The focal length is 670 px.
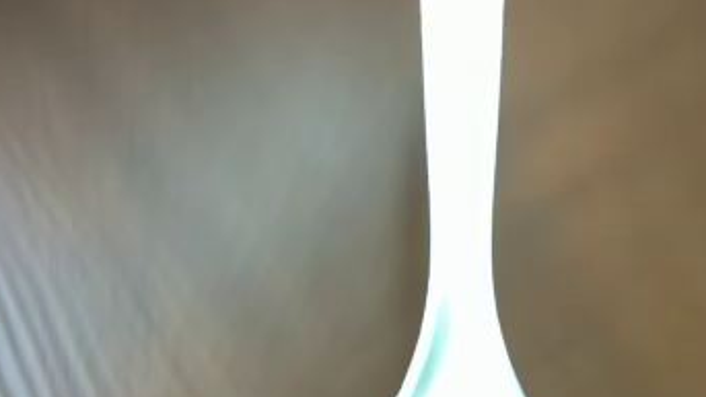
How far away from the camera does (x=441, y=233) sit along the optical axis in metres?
0.187

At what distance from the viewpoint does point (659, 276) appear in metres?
0.184

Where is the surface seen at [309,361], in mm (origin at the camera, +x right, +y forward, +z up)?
(-11, 187, -45)

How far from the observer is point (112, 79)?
193 mm

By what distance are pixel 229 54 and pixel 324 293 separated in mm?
70

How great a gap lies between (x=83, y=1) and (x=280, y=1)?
51mm

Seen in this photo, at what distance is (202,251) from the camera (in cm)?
18.9

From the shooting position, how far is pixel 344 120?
0.190 meters

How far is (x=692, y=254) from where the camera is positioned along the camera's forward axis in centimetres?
18.4

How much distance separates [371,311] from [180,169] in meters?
0.064

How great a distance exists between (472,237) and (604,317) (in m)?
0.045

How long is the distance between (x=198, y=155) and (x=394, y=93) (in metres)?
0.056

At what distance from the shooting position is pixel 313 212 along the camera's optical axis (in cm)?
18.9

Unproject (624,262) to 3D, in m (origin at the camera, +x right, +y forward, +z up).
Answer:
(0.079, 0.184, -0.018)

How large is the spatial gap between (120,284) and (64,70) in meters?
0.059

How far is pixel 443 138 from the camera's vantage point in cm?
18.9

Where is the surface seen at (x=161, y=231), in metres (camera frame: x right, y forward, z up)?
(-0.050, 0.190, -0.009)

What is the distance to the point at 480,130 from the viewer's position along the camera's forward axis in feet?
0.618
